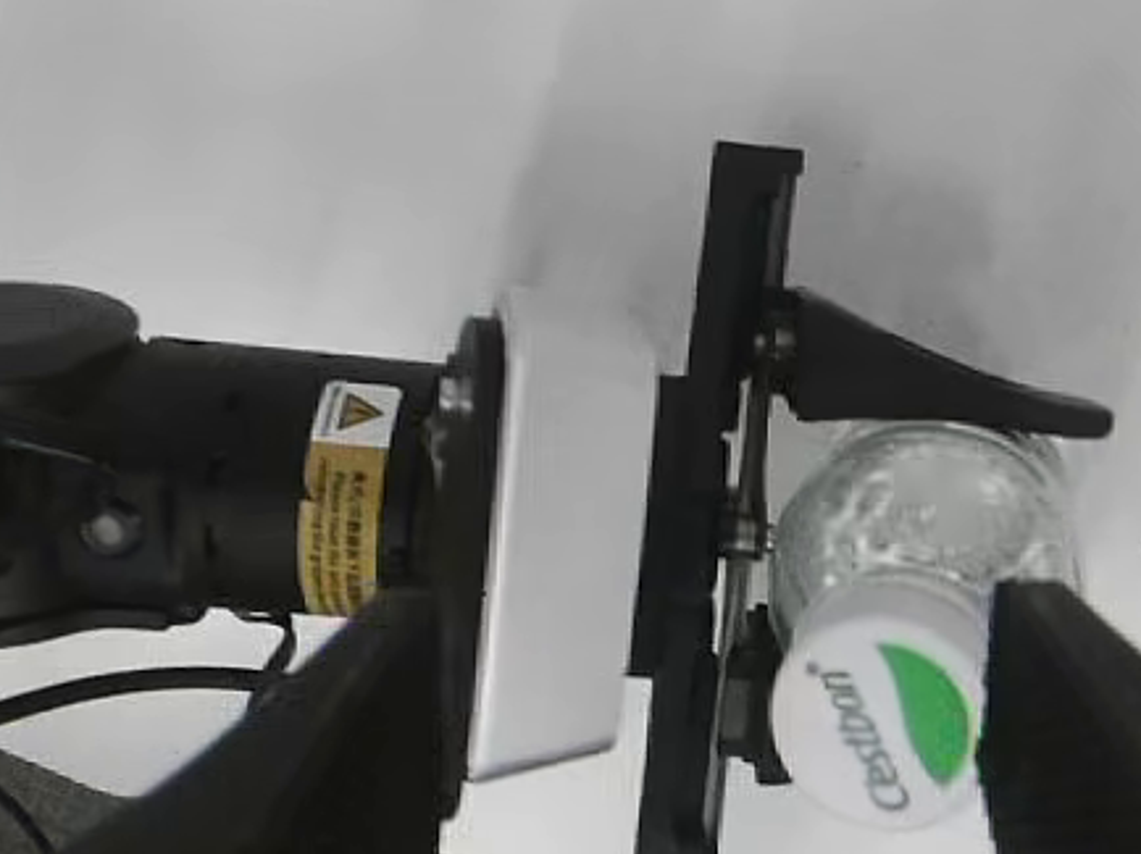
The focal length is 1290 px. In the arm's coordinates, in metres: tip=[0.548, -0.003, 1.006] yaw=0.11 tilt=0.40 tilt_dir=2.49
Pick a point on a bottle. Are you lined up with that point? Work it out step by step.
Bottle: pixel (921, 521)
Where the gripper would land: (905, 442)
Error right in the image ~ 0.005 m
Error up in the image ~ -0.012 m
Image right, in the arm's axes = (cos(yaw), sin(yaw)) = (cos(0.11), sin(0.11)) = (0.994, 0.110)
Image up, in the arm's axes = (-sin(yaw), cos(yaw)) = (-0.110, 0.994)
Move = error right * image right + error up * image up = 0.005 * (0.994, 0.110) + (-0.012) * (-0.110, 0.994) = (0.006, -0.011) m
Goal = tip + move = (0.548, -0.003) + (0.006, -0.011) = (0.554, -0.014) m
Length of the move = sqrt(0.006**2 + (-0.011)**2) = 0.013 m
Lined up (within 0.02 m)? 0.013 < 0.02, so yes
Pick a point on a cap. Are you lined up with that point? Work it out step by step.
Cap: pixel (884, 731)
Where the gripper would land: (905, 442)
Error right in the image ~ 0.007 m
Error up in the image ~ -0.026 m
Image right, in the arm's axes = (cos(yaw), sin(yaw)) = (cos(0.11), sin(0.11)) = (0.994, 0.110)
Image up, in the arm's axes = (-sin(yaw), cos(yaw)) = (-0.110, 0.994)
Move = error right * image right + error up * image up = 0.007 * (0.994, 0.110) + (-0.026) * (-0.110, 0.994) = (0.010, -0.025) m
Goal = tip + move = (0.548, -0.003) + (0.010, -0.025) = (0.558, -0.028) m
Length of the move = sqrt(0.010**2 + (-0.025)**2) = 0.027 m
Lined up (within 0.02 m)? 0.027 >= 0.02, so no
